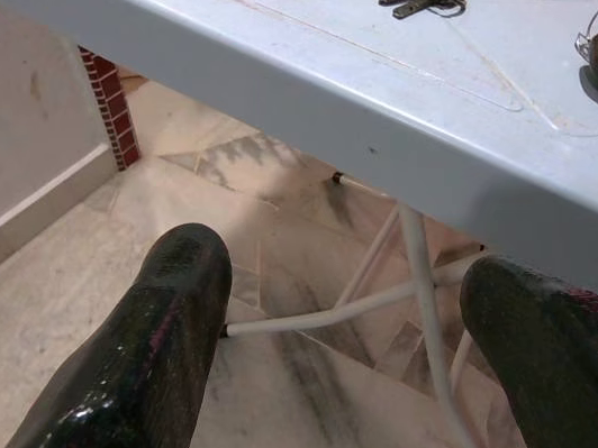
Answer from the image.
| foreground pick, the spot at (506, 94) vs the spot at (64, 220) | the spot at (506, 94) |
| the spot at (317, 302) range from camera | 0.944 meters |
| the spot at (36, 211) distance from lens | 0.978 meters |
| camera range to the spot at (27, 156) | 0.921 meters |
| the spot at (359, 82) camera range | 0.189 meters |
| the spot at (435, 174) camera distance | 0.180 meters |
